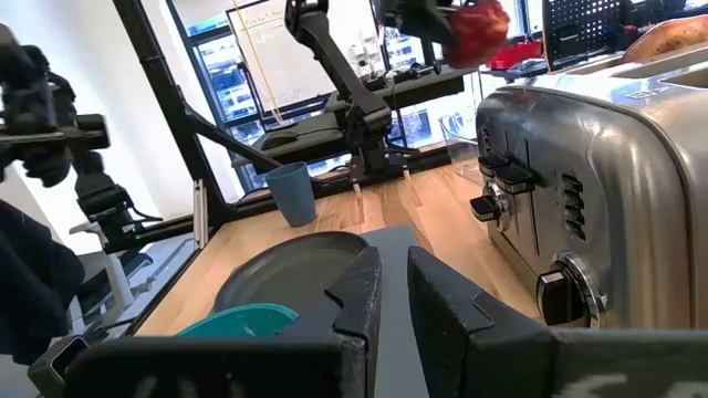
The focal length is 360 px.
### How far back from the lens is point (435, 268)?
8.8 centimeters

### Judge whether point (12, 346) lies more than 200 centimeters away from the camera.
no

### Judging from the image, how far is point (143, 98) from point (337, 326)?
336.0 centimeters

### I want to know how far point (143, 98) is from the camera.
282.7 centimeters

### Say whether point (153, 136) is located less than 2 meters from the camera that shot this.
no

